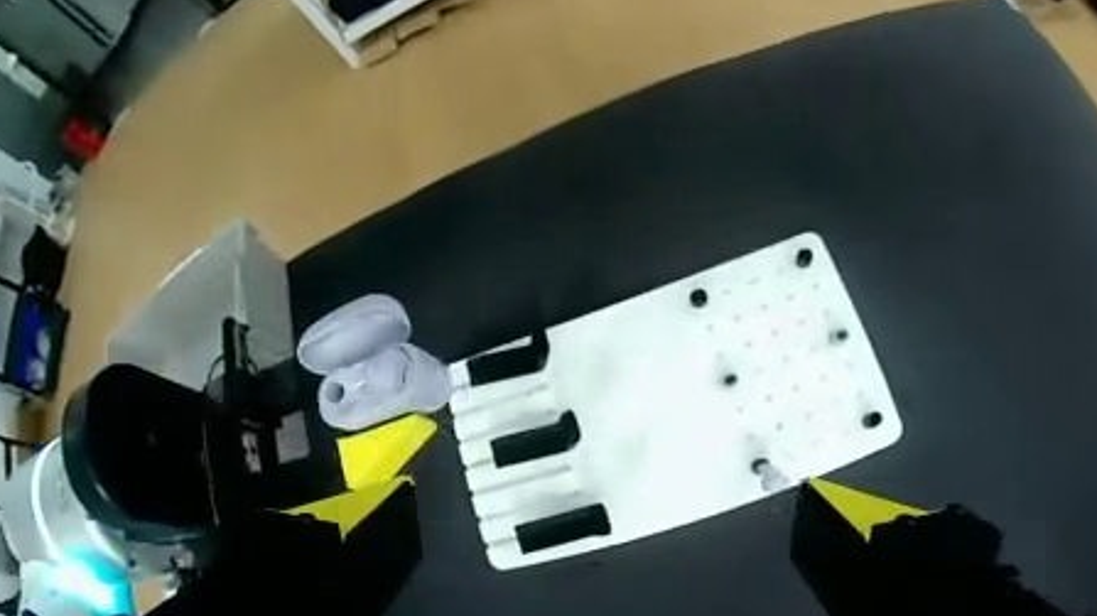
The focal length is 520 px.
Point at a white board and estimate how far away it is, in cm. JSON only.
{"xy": [715, 361], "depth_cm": 34.5}
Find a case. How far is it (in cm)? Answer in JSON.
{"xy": [371, 361], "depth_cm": 17.7}
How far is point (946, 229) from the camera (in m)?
0.342
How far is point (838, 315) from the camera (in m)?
0.336
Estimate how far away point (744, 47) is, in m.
1.325
